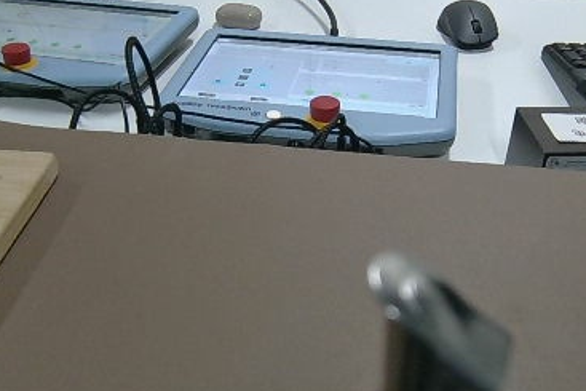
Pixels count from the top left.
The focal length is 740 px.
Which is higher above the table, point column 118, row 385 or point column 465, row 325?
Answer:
Point column 465, row 325 is higher.
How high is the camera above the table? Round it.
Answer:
It's 27 cm up.
